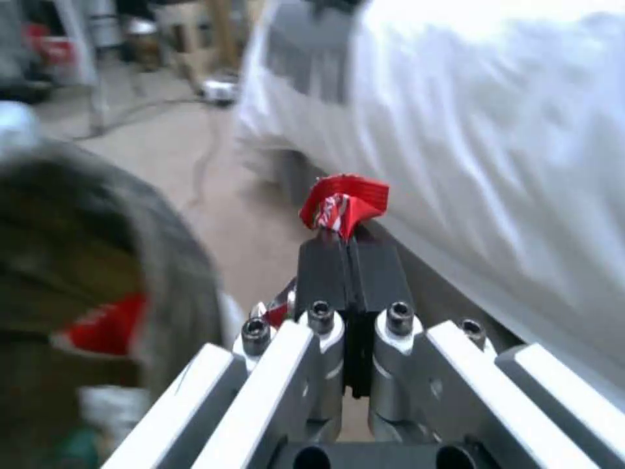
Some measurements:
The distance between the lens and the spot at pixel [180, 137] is 178.6 cm.
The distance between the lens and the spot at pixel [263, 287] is 92.6 cm.
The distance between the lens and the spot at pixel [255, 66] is 100.5 cm.
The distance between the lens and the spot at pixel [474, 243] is 40.2 cm.
